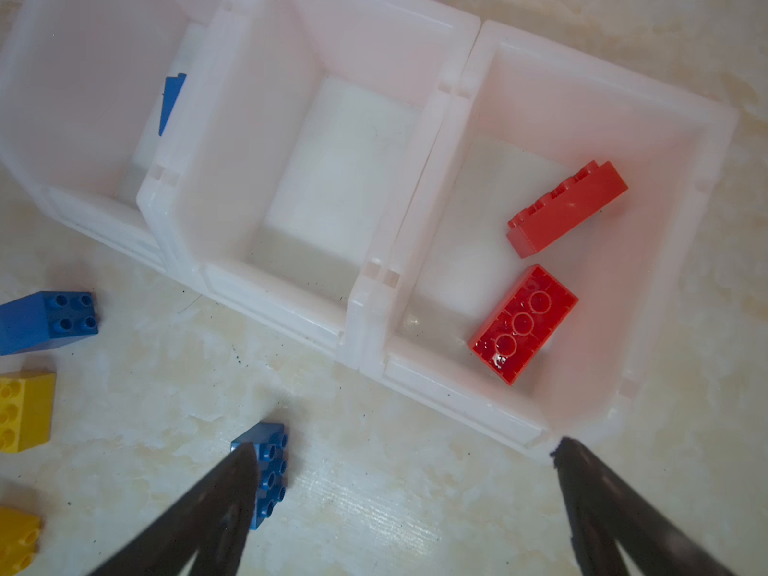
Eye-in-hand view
Prompt: Compared to the red lego seen at (538, 301), does the yellow brick seen at (26, 433) lie to the left or the right in this wrist-camera image? Return JSON.
Response: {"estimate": "left"}

Prompt: Would a rightward motion of the gripper carry it toward the blue lego seen at (42, 320)? Return JSON.
Response: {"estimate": false}

Prompt: vertically in the picture, does the blue lego seen at (42, 320) go down or up to reach the yellow brick seen at (26, 433)? Return JSON.
Response: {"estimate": "down"}

Prompt: moving the gripper 7 inches forward: do the fingertips end up past the red lego seen at (538, 301)? Return JSON.
Response: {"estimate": true}

Prompt: Does a 2 inches forward stroke of the gripper carry the fingertips past the blue lego seen at (42, 320)? Return JSON.
Response: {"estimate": false}

Prompt: On the screen, to get to the red lego seen at (538, 301), which vertical direction does the yellow brick seen at (26, 433) need to take? Return JSON.
Response: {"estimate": "up"}

